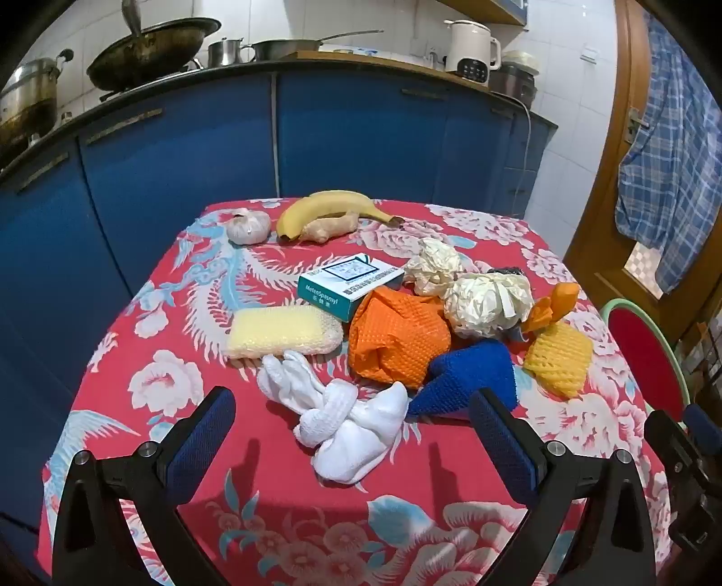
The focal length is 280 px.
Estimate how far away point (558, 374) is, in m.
0.179
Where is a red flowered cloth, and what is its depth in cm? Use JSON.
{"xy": [149, 316], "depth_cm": 22.1}
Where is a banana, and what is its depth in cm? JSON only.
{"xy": [330, 205], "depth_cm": 34.6}
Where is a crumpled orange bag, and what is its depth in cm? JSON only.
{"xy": [400, 343], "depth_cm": 16.6}
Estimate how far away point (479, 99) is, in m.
0.602
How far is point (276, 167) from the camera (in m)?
0.500
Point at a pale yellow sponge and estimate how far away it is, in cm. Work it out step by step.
Location: (282, 331)
Opposite edges: (229, 334), (342, 327)
Size in pixels = √((342 − 229)² + (334 − 327)²) = 113 px
Real size ≈ 8.3 cm
Depth = focal length × real size ÷ size in pixels = 280 × 8.3 ÷ 113 = 20.6 cm
